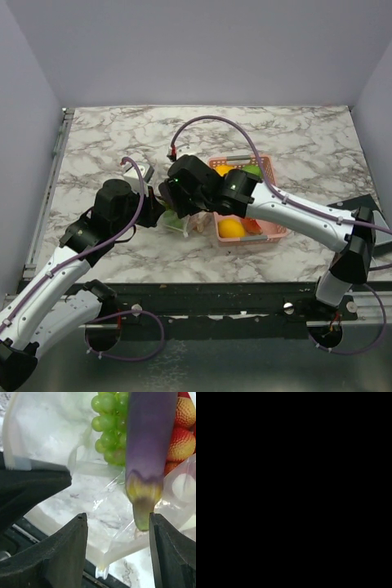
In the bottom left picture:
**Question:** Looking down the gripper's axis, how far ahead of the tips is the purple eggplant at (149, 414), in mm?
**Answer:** 104 mm

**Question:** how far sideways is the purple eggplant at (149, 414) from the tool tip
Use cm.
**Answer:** 2.5 cm to the right

